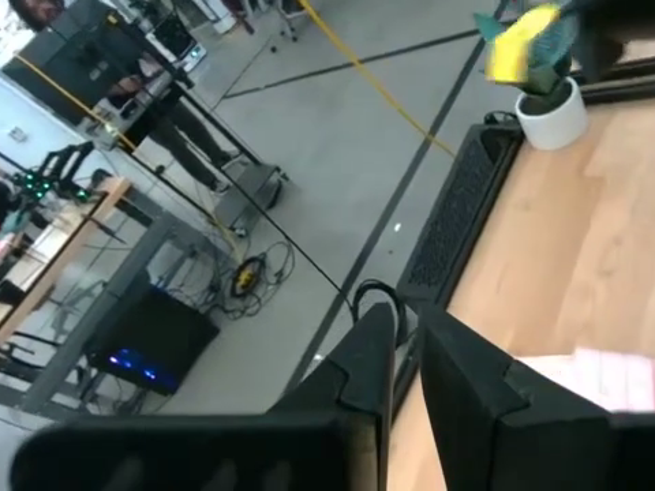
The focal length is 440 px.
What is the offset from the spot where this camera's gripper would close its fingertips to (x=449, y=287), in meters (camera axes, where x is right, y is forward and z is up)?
(0.165, 0.547, -0.043)

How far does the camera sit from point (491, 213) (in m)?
0.70

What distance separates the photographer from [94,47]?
7.335 feet

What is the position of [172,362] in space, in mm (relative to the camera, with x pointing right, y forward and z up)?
(-815, 2412, -619)

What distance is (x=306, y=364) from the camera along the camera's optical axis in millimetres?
1928

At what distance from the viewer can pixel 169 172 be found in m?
2.73

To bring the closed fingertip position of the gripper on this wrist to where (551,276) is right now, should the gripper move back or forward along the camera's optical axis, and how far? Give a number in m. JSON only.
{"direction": "forward", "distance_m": 0.467}

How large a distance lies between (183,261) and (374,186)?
1.27m

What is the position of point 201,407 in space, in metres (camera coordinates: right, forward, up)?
(-0.615, 2.219, -0.795)

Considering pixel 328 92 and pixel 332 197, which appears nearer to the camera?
pixel 332 197

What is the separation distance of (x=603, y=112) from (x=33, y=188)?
2722 mm

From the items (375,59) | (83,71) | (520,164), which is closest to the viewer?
(520,164)

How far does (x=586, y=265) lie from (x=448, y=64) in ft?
7.93

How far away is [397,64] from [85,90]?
1913mm

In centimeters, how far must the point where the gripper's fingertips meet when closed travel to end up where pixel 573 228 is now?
58.9

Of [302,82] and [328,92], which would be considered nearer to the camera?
[328,92]

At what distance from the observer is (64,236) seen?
2.31 meters

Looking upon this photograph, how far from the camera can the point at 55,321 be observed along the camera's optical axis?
9.387 ft

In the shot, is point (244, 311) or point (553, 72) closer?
point (553, 72)

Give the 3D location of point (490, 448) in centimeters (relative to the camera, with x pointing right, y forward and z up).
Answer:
(2.3, 6.0, -2.9)

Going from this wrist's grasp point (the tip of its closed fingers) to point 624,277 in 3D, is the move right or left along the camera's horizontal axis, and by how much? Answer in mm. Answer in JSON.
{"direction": "right", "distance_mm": 348}

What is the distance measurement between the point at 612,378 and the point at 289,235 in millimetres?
2278

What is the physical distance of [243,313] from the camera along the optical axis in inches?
96.71

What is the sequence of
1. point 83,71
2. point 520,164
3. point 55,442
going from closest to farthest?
point 55,442 < point 520,164 < point 83,71

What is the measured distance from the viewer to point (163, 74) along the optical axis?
7.994 ft

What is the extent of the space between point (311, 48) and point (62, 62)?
261.7 centimetres

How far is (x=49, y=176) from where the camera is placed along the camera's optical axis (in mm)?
2569
